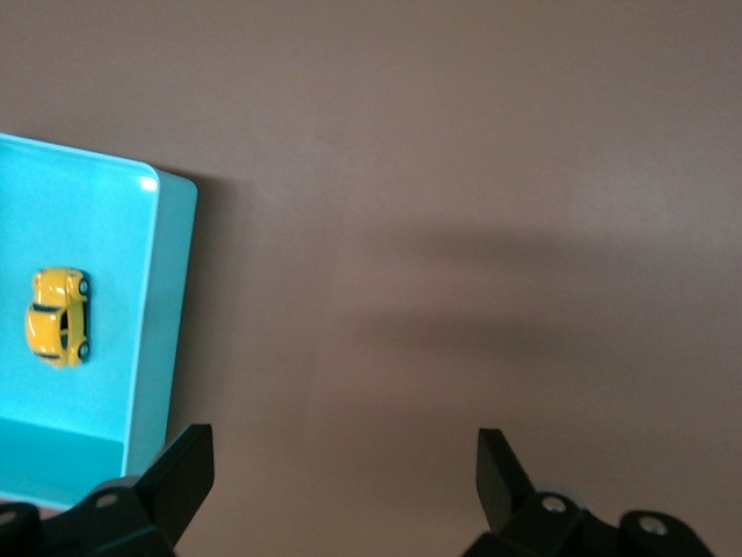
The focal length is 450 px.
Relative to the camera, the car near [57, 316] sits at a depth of 44.6 cm.
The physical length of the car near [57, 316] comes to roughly 10.1 cm.
